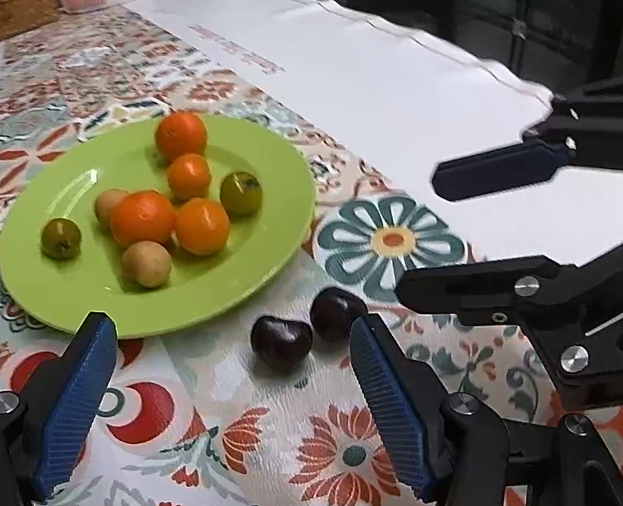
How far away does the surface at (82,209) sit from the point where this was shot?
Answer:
276 mm
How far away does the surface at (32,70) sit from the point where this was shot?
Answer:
524 mm
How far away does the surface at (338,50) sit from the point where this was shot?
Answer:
507 mm
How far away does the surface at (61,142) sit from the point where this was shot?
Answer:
358 mm
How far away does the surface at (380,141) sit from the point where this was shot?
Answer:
348 mm
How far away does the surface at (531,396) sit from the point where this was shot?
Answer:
192 mm
